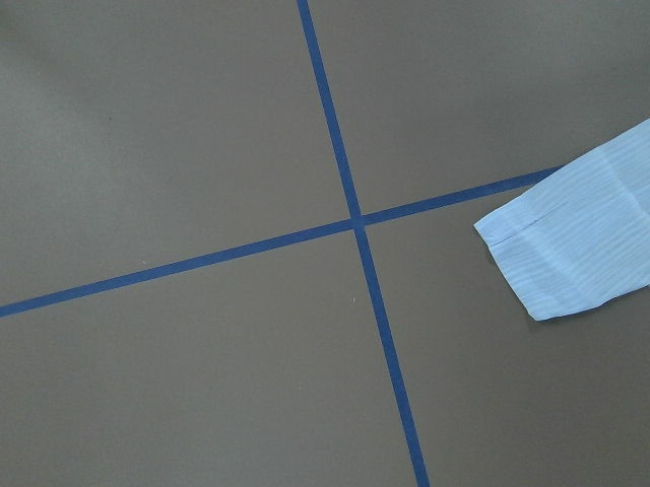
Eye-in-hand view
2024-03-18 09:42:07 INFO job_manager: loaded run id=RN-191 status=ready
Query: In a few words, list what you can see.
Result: Grey surface, crossing lines, pale ribbed fabric
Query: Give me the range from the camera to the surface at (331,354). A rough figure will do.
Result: 419 millimetres
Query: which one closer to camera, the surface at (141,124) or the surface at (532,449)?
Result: The surface at (532,449)
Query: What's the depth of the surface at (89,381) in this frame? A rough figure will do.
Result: 436 millimetres
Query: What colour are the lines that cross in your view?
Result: The crossing lines are blue.
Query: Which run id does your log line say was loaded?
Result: The log line says run id RN-191 was loaded.
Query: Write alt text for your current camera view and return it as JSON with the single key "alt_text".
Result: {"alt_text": "A grey surface with two crossing blue lines and a piece of pale, ribbed fabric at the right edge."}
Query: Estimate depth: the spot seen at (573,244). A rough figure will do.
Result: 408 millimetres
